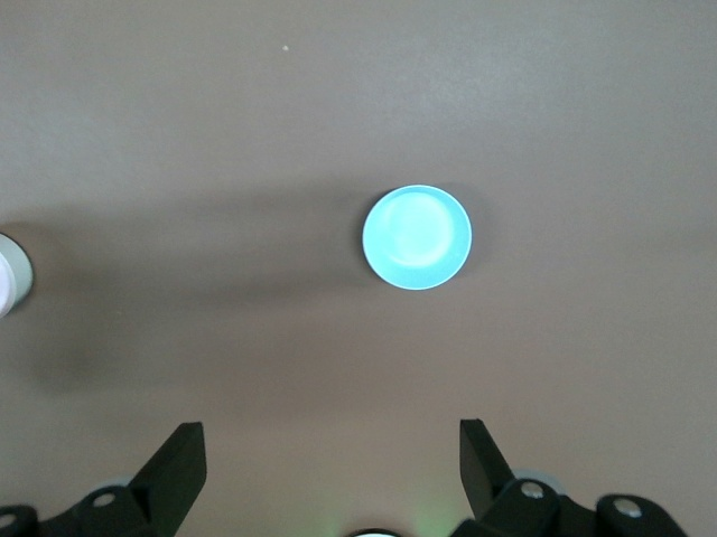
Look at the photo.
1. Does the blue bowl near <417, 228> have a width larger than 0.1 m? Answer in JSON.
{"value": true}
